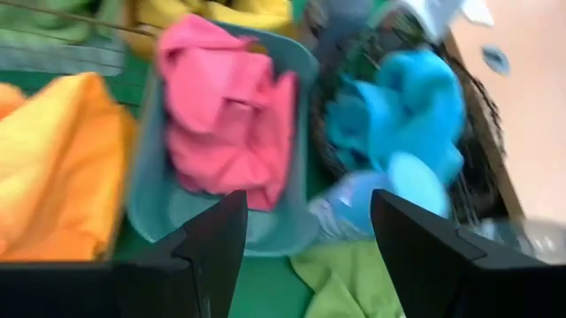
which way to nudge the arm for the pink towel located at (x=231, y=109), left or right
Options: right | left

left

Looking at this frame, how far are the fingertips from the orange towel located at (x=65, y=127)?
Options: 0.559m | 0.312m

0.312m

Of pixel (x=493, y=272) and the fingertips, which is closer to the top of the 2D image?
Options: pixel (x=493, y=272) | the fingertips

the fingertips

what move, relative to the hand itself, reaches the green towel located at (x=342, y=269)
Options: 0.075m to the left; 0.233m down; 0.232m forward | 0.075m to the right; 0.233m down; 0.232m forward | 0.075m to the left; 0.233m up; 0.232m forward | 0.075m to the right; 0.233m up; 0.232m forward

0.075m to the right; 0.233m down; 0.232m forward

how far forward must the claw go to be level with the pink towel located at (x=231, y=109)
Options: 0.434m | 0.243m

0.243m

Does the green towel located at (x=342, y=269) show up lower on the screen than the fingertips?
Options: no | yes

yes

